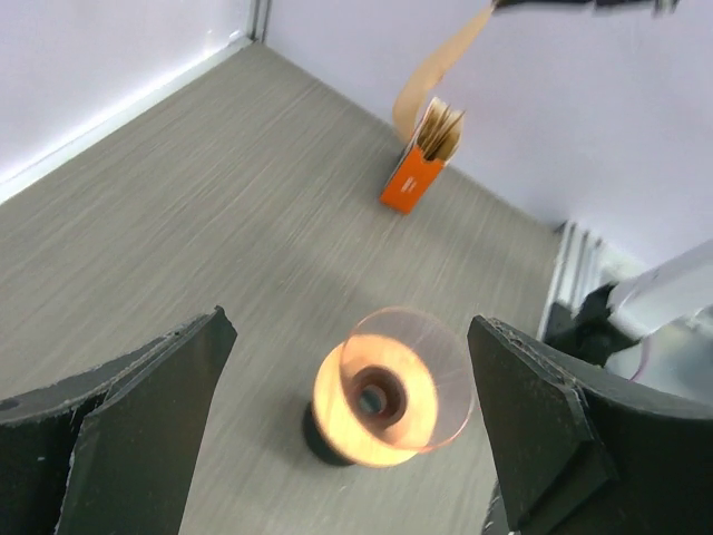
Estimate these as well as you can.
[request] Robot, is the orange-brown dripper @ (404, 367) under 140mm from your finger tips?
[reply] No.
